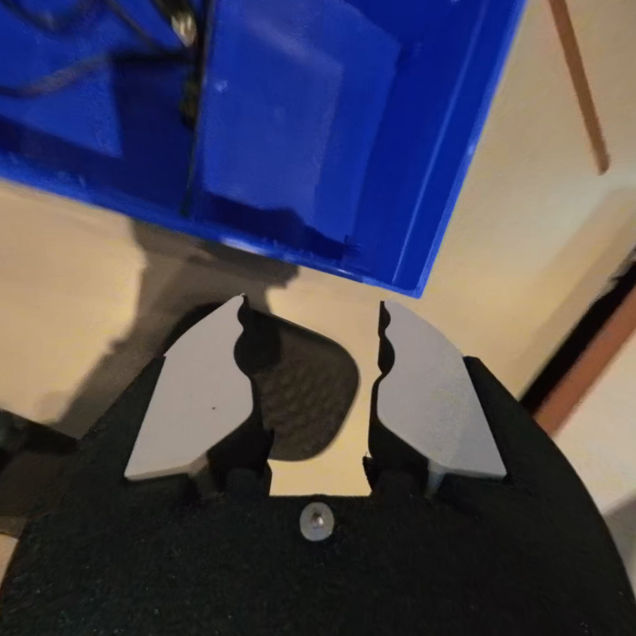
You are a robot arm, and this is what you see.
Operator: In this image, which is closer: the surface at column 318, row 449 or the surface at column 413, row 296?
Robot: the surface at column 413, row 296
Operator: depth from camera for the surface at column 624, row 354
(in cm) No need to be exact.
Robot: 38 cm
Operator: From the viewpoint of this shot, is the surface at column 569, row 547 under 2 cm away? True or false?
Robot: false
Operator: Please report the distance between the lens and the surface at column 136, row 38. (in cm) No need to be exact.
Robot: 18 cm
